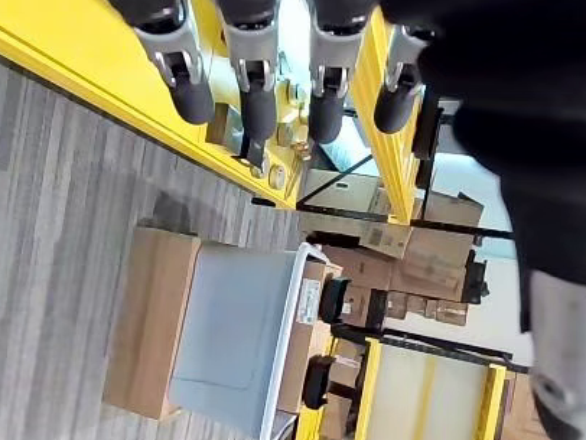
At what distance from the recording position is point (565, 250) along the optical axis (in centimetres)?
7.6

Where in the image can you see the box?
(227,345)

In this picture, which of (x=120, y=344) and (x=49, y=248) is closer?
(x=49, y=248)

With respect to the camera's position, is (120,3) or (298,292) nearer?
(120,3)

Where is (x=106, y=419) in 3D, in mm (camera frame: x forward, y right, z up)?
(1318, -572, -608)

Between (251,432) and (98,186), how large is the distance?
29.96 inches

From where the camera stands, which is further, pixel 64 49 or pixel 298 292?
pixel 298 292

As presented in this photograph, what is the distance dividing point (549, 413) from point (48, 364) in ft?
3.970

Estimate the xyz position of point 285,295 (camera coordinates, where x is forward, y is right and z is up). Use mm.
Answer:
(1218, -24, -207)

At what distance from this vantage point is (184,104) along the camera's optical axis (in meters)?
0.191

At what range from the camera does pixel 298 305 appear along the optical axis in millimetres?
1260

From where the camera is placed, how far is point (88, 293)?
1.202 m

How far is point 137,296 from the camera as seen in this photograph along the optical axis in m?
1.328

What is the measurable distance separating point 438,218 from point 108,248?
1.847 m

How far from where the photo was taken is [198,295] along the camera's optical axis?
130.4cm

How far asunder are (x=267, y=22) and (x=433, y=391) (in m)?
3.323

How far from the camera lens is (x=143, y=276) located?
133.9 cm

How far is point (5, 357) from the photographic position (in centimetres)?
97.9
